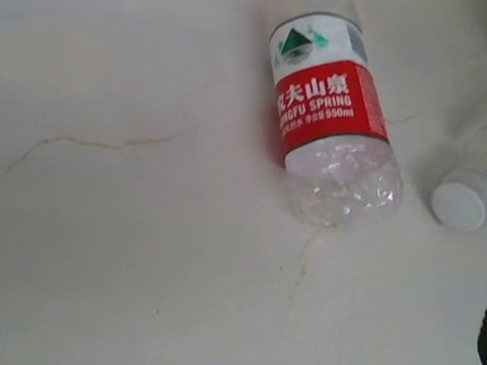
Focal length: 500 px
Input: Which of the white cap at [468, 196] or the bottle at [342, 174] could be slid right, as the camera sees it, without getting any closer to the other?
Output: the white cap
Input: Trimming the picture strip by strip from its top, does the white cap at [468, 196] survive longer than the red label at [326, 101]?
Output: yes
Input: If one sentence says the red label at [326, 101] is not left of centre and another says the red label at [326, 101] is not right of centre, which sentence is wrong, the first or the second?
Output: the second
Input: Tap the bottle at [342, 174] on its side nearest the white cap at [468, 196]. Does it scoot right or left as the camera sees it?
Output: left
